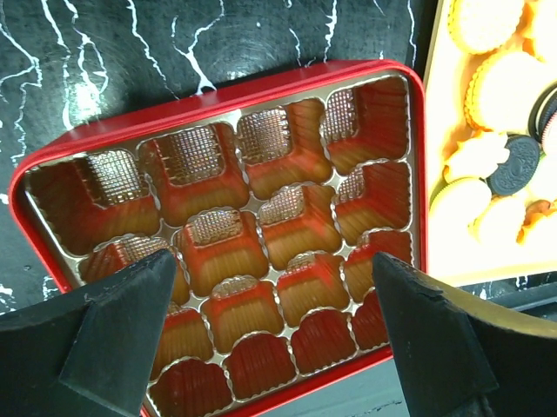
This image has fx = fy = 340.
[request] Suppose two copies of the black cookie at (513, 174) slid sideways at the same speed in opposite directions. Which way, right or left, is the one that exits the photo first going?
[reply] right
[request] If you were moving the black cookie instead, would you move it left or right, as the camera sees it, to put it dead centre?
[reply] left
